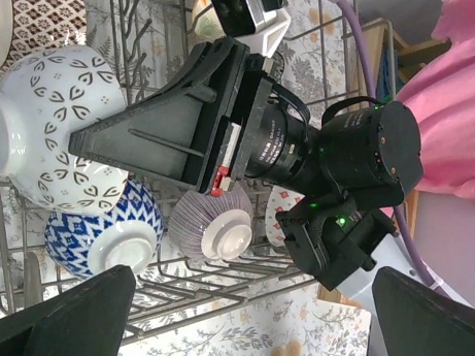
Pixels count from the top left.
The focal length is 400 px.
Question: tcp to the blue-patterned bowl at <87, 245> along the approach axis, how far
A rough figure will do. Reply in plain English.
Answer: The approach-axis offset between the TCP and the blue-patterned bowl at <87, 245> is 13 cm.

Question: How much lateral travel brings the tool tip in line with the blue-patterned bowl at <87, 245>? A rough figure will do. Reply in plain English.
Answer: The side offset from the fingertips to the blue-patterned bowl at <87, 245> works out to 15 cm left.

